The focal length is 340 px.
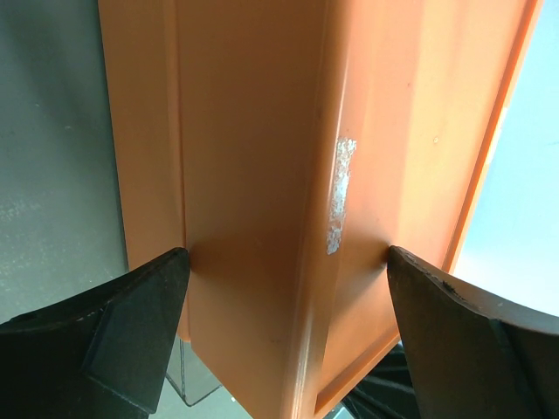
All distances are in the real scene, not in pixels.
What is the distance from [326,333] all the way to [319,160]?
65mm

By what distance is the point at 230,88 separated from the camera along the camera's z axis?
0.103 m

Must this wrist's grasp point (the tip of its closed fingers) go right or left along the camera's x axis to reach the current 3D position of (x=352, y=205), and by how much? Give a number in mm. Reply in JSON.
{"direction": "right", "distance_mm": 20}

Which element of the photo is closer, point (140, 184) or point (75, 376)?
point (75, 376)

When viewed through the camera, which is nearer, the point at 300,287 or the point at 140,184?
the point at 300,287

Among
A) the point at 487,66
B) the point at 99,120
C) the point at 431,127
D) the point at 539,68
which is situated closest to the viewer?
the point at 431,127

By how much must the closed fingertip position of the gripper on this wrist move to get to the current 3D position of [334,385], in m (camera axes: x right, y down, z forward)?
(0.022, 0.058, 0.000)

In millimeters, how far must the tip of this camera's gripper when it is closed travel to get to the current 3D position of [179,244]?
47

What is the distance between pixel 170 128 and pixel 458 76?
0.116 m

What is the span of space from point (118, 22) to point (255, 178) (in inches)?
3.94

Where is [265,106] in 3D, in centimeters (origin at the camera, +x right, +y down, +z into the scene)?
(-0.5, -2.9, 9.5)

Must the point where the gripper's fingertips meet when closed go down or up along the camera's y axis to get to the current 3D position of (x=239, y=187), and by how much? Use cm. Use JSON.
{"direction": "up", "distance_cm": 2.7}

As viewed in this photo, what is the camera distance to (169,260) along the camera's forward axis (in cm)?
12.7

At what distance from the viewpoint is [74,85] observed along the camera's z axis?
165 mm

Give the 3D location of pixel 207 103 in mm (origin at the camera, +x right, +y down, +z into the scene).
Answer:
(-25, -35, 113)

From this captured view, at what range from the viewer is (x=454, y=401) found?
0.280 feet

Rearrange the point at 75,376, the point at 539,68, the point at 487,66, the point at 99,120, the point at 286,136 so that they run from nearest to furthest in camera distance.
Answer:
the point at 75,376
the point at 286,136
the point at 487,66
the point at 99,120
the point at 539,68

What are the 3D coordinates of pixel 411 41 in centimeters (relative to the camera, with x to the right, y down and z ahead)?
(3.8, -5.0, 10.0)

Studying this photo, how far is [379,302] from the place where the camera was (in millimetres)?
155

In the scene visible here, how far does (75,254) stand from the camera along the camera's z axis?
0.194 m

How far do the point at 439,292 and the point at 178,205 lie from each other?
103 millimetres

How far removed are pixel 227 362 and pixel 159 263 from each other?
58mm

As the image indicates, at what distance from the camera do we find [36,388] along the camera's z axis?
0.209 feet

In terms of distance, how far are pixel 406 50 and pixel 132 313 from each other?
11.1cm

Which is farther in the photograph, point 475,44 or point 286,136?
point 475,44

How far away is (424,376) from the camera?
4.12 inches

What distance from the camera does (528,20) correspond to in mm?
164
